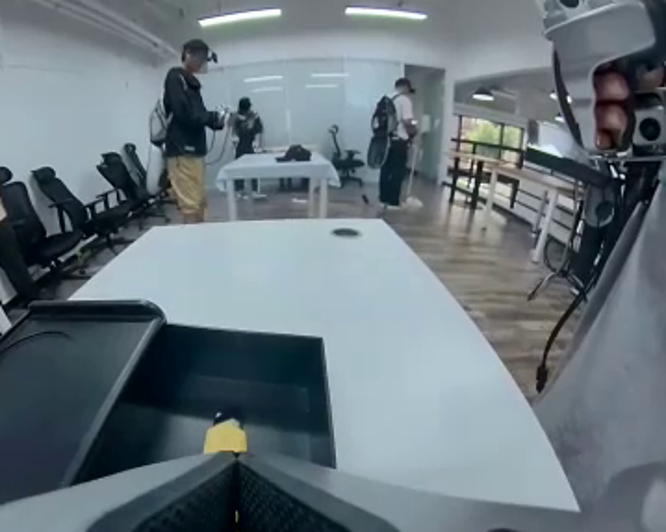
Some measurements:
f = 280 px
**Question:** what is distance of the surface at (381, 75) to the camera
A) 18.0 feet
B) 32.2 feet
**Answer:** A

**Question:** Estimate depth: the surface at (416, 397).
A) 0.4 feet
B) 0.8 feet
**Answer:** B

**Question:** Where along the depth axis is the surface at (169, 204), counting from the camera?
A) 9.4 feet
B) 13.7 feet
C) 6.4 feet
**Answer:** B

**Question:** Can you tell me which is farther away, the surface at (481, 269) or the surface at (236, 262)?
A) the surface at (481, 269)
B) the surface at (236, 262)
**Answer:** A

**Question:** is the camera less than 3 feet away from the surface at (43, 204)
A) Yes
B) No
**Answer:** B

**Question:** What's the z-distance of the surface at (221, 63) from the camera?
A) 21.9 feet
B) 15.7 feet
C) 11.2 feet
**Answer:** B

